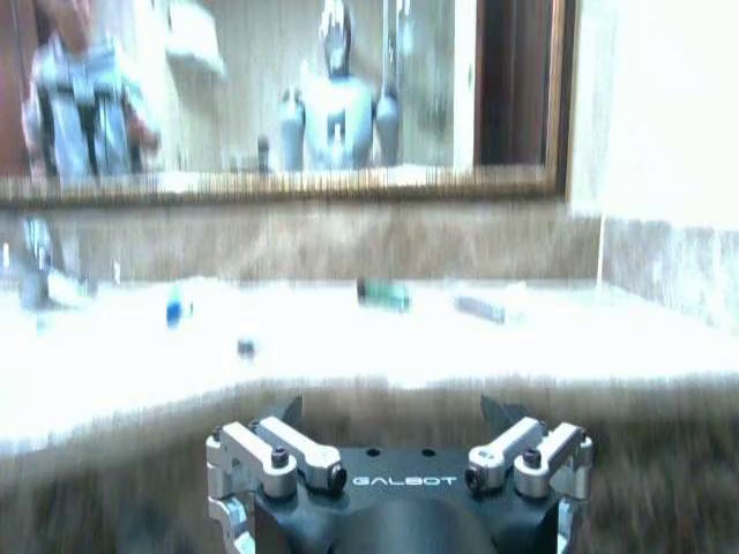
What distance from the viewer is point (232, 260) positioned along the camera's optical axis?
81.0cm

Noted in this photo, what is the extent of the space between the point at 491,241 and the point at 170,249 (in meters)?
0.69

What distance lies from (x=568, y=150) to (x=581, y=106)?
68mm

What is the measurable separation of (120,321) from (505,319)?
620 millimetres

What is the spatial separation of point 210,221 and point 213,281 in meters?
0.10

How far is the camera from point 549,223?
769mm

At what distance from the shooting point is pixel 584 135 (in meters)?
0.76

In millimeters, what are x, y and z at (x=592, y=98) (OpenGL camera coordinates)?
(442, 281, -743)

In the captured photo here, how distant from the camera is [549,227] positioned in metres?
0.77

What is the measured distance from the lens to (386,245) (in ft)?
2.59

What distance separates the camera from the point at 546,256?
77.7cm

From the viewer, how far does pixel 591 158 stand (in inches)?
29.90

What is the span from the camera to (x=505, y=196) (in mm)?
767

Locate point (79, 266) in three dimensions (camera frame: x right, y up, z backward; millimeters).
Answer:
(-646, 35, -829)

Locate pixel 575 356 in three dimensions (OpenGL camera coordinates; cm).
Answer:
(24.8, -6.3, -45.5)

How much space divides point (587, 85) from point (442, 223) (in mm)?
349

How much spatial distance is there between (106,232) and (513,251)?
872mm

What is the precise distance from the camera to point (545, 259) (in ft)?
2.55
